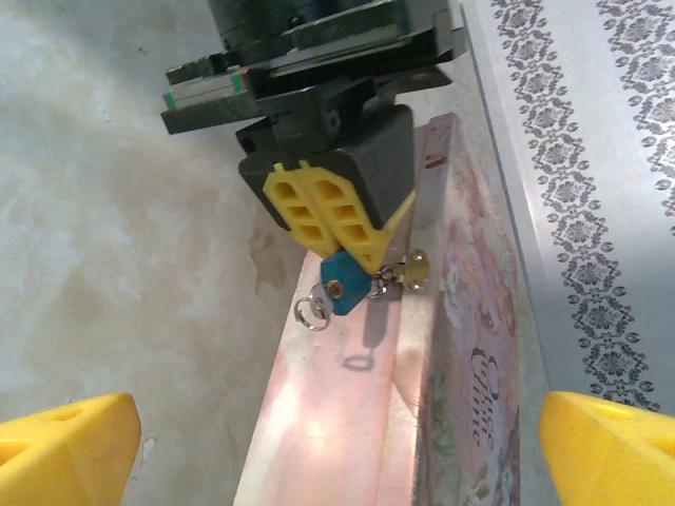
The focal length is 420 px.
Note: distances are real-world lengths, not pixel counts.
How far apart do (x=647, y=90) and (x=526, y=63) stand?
0.176m

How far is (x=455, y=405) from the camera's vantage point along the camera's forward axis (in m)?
0.192

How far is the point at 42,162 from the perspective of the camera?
20.4cm

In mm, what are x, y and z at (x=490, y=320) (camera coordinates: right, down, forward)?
(101, 42, 273)

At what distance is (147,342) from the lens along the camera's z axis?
21.6 centimetres

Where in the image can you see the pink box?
[480, 359]

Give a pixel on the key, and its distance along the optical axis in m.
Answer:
[317,308], 0.163 m

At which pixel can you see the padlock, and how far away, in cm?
(346, 280), 17.1 cm

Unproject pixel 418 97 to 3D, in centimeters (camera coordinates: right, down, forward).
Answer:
(9.7, -19.3, 49.9)

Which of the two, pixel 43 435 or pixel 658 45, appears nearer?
pixel 43 435

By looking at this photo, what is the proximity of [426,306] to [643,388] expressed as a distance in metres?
0.492

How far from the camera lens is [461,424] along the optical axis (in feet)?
0.647

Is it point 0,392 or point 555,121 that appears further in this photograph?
point 555,121

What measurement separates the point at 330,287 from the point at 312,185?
4.3 cm

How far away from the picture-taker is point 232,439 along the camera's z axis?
0.769 ft

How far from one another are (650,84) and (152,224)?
0.623 meters

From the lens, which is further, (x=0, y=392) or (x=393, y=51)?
(x=0, y=392)

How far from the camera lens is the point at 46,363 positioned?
18.5 cm

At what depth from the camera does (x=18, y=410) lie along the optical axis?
17.4 centimetres

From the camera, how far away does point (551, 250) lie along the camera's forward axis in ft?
1.958
